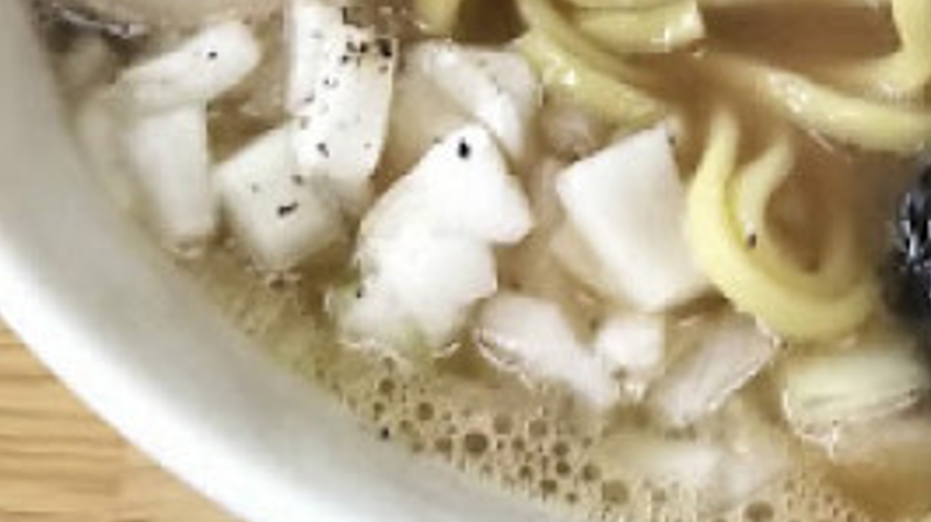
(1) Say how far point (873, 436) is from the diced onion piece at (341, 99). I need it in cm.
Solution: It comes to 6.4 centimetres.
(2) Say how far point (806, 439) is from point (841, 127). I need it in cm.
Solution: It comes to 3.5 centimetres.
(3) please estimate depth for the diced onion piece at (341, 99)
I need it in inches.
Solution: 14.3 inches.
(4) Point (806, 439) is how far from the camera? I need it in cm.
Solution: About 34.8 centimetres.
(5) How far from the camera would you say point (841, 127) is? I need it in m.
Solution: About 0.367 metres from the camera.
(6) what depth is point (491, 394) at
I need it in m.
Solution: Approximately 0.348 metres.
